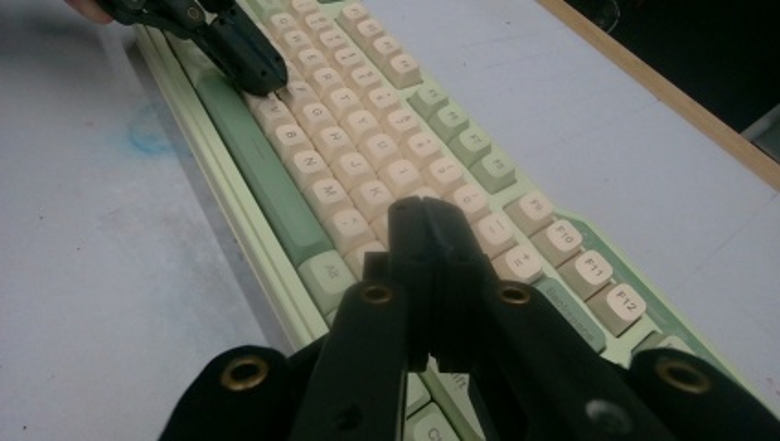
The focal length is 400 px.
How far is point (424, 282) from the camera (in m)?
0.082
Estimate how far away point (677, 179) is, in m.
0.300
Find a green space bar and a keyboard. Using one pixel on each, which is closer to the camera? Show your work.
Green space bar: at (304, 241), depth ≈ 16.2 cm
Keyboard: at (365, 138), depth ≈ 20.5 cm
Compare the depths: 16.2 < 20.5
Closer to the camera: green space bar
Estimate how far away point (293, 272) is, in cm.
16.0
